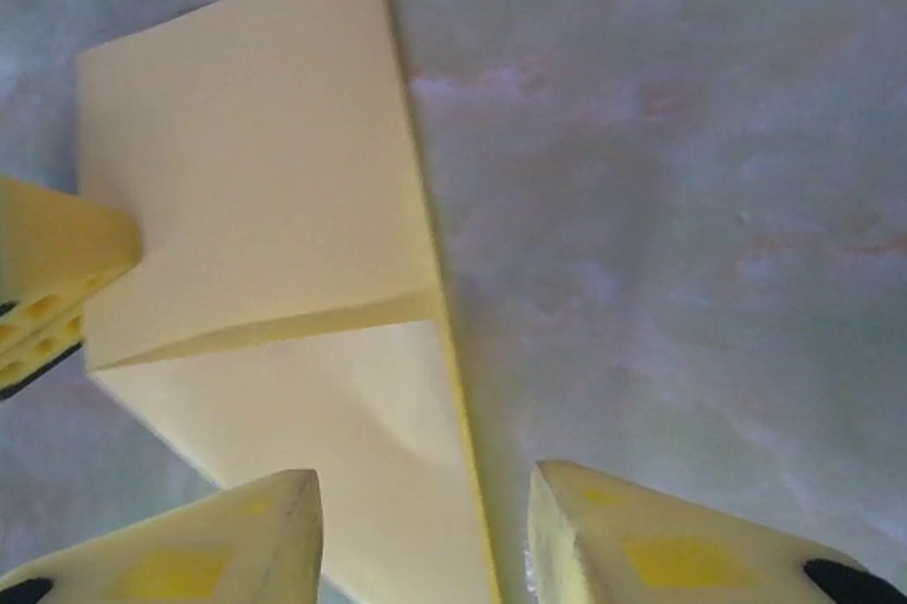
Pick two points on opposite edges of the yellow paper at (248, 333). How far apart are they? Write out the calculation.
True size ≈ 9.9 cm
Opposite edges: (90, 363), (442, 298)
Apparent size = √((442 − 90)² + (363 − 298)²) = 358 px
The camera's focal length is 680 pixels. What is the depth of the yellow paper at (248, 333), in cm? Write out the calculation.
Depth = focal length × true size ÷ apparent size = 680 × 9.9 ÷ 358 = 18.8 cm
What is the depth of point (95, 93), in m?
0.211
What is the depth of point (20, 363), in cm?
18.9
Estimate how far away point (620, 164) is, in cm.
15.2
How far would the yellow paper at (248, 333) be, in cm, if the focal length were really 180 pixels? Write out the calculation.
Depth = focal length × true size ÷ apparent size = 180 × 9.9 ÷ 358 = 5.0 cm
